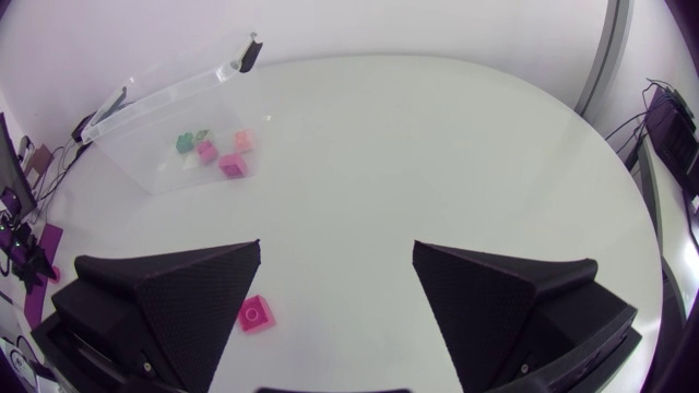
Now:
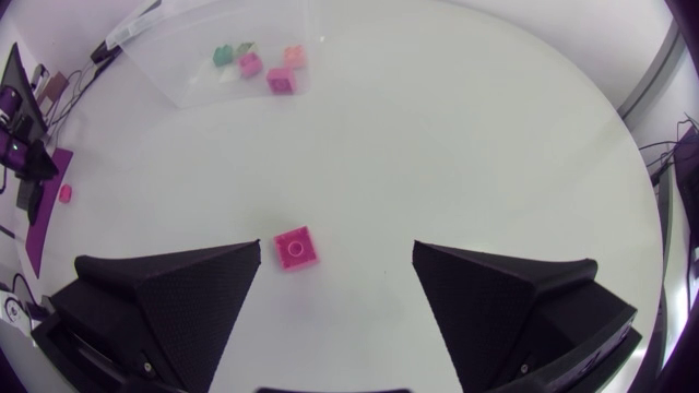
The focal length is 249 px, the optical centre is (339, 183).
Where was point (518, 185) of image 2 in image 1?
[465, 224]
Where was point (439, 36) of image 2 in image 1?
[380, 93]
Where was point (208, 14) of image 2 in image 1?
[161, 114]
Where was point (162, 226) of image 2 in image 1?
hidden
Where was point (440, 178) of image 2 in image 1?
[381, 235]
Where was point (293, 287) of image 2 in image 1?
[257, 346]
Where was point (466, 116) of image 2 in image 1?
[406, 169]
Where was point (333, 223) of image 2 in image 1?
[286, 289]
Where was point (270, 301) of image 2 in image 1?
[240, 359]
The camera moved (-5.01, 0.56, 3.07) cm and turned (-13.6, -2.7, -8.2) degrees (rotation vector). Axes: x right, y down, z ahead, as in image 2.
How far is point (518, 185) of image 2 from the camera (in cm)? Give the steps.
Same point in image 1: (465, 224)
Lens distortion: too large to triangulate
Estimated depth ≈ 23.7 cm
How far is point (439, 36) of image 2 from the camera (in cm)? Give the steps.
Same point in image 1: (380, 93)
Lens distortion: too large to triangulate
Estimated depth ≈ 36.7 cm
